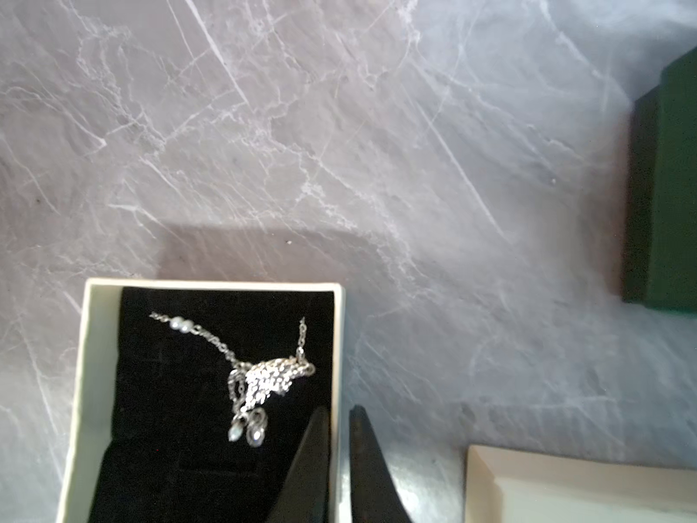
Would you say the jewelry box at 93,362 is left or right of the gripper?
The jewelry box at 93,362? left.
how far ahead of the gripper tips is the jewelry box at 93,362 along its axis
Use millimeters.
Looks like 13 mm.
